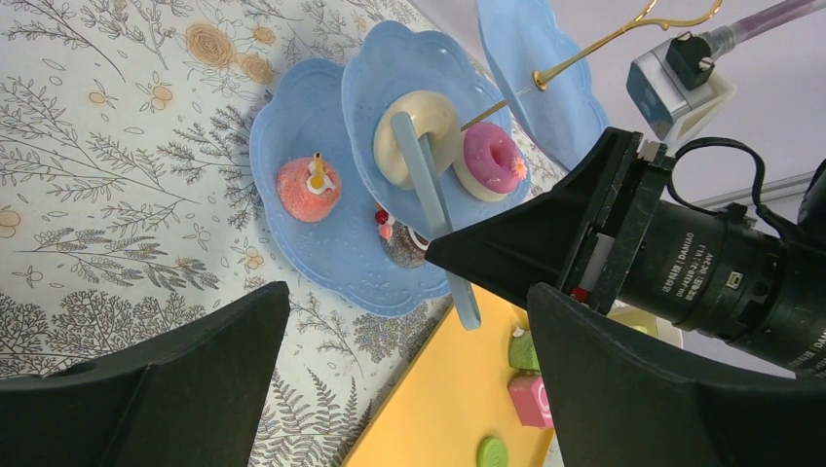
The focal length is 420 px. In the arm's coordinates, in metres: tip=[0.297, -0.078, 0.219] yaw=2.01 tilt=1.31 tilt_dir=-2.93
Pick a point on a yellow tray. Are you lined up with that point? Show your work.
Yellow tray: at (448, 406)
Where the gripper would land, going straight down: (223, 340)
Offset right in the picture: about 0.226 m
Offset up in the picture: about -0.048 m
Picture right, in the arm's axes = (cos(yaw), sin(yaw)) = (cos(2.01), sin(2.01)) = (-0.425, 0.905)
Picture up, in the arm's axes = (-sin(yaw), cos(yaw)) = (-0.905, -0.425)
Move = offset right * picture right + offset up * picture up = 0.226 * (-0.425, 0.905) + (-0.048) * (-0.905, -0.425) = (-0.053, 0.225) m
Goal = tip + move = (0.297, -0.078) + (-0.053, 0.225) = (0.244, 0.147) m
Length of the move = sqrt((-0.053)^2 + 0.225^2) = 0.231 m
Lined up (within 0.02 m)? 0.231 >= 0.02, so no
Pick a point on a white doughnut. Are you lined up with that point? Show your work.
White doughnut: at (434, 116)
Where the gripper would land, going straight down: (223, 340)
Offset right in the picture: about 0.070 m
Offset up in the picture: about 0.142 m
Picture right, in the arm's axes = (cos(yaw), sin(yaw)) = (cos(2.01), sin(2.01)) = (-0.425, 0.905)
Picture up, in the arm's axes = (-sin(yaw), cos(yaw)) = (-0.905, -0.425)
Move = offset right * picture right + offset up * picture up = 0.070 * (-0.425, 0.905) + 0.142 * (-0.905, -0.425) = (-0.158, 0.003) m
Goal = tip + move = (0.297, -0.078) + (-0.158, 0.003) = (0.139, -0.075) m
Length of the move = sqrt((-0.158)^2 + 0.003^2) = 0.158 m
Lined up (within 0.02 m)? 0.158 >= 0.02, so no
